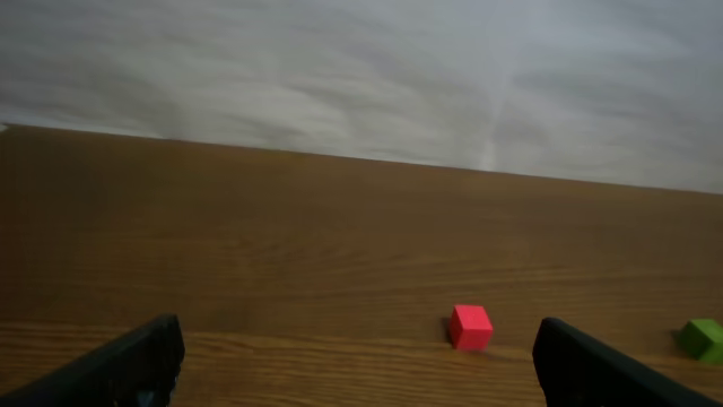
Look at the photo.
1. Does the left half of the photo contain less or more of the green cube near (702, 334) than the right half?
less
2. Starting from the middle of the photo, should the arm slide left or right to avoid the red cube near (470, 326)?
left
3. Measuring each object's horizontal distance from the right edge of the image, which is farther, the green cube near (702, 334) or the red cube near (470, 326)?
the red cube
